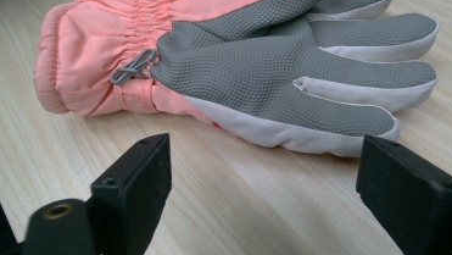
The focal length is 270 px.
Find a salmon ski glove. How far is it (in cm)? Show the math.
Pixel: (212, 51)
Endpoints: (35, 69), (431, 69)
Size in pixels = 431 − 35 = 396 px
Physical size ≈ 19.2 cm
Distance from the camera = focal length × physical size / size in pixels = 270 × 19.2 / 396 = 13.1 cm
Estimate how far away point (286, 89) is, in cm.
13.1
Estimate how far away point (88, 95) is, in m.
0.137
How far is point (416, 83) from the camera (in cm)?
12.6
